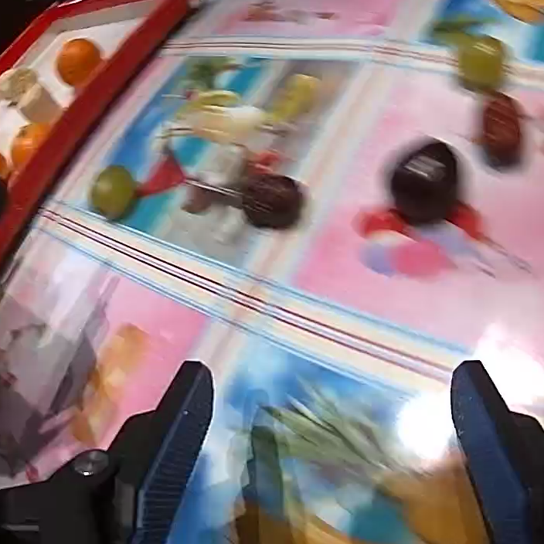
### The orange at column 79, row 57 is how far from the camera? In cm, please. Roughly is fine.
Around 27 cm

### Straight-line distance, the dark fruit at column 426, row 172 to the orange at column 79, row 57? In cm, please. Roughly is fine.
Around 26 cm

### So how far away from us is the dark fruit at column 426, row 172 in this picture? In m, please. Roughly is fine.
Around 0.16 m

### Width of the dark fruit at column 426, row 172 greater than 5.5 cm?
No

